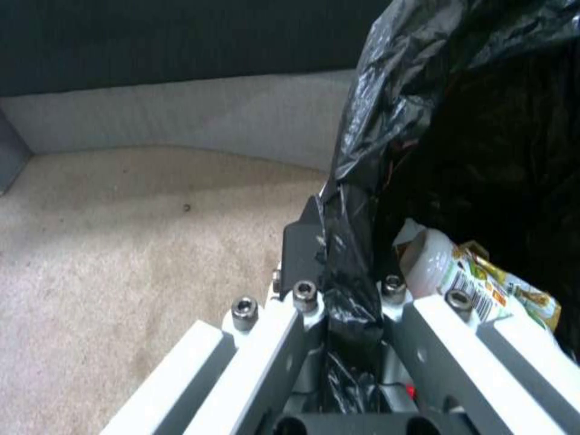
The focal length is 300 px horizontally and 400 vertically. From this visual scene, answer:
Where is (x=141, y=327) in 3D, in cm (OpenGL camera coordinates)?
(-22.7, -12.5, -45.8)

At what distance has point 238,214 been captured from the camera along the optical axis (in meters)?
0.571

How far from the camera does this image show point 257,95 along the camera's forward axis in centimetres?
54.4

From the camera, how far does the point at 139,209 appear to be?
1.967ft

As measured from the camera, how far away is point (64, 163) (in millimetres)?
696

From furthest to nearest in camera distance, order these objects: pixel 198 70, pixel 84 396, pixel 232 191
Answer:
1. pixel 232 191
2. pixel 198 70
3. pixel 84 396

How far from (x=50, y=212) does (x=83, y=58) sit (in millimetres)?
292

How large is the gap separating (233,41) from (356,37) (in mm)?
185

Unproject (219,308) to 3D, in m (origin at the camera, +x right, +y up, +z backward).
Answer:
(-0.107, -0.104, -0.466)

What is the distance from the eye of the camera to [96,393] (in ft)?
1.334

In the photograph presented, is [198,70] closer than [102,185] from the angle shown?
Yes

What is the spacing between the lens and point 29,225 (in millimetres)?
592

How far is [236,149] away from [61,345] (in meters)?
0.405

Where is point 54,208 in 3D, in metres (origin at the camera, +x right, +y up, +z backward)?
(-0.492, 0.020, -0.617)

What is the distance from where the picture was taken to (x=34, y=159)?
71.3 cm

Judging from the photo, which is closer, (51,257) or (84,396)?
(84,396)

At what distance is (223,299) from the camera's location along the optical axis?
1.557 ft

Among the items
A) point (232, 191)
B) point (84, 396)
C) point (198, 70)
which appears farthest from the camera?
point (232, 191)

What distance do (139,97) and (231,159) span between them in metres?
0.211

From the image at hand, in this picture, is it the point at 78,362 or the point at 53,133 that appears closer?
the point at 78,362

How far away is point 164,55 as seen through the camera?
17.97 inches

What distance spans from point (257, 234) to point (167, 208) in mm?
200

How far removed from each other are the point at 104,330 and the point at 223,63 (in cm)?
36.6
